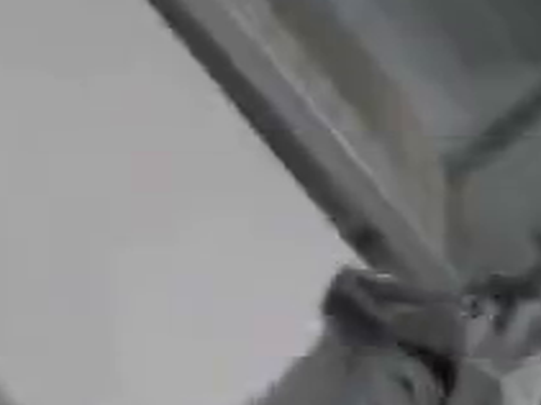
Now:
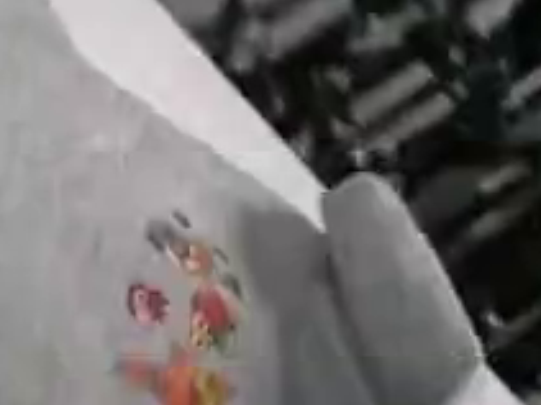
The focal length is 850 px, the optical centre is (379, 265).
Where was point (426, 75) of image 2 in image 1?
out of view
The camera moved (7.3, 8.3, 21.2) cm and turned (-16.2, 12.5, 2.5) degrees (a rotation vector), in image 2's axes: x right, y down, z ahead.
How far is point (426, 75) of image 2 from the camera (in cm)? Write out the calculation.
In image 1: out of view, so can't triangulate
Depth by eye: about 120.6 cm
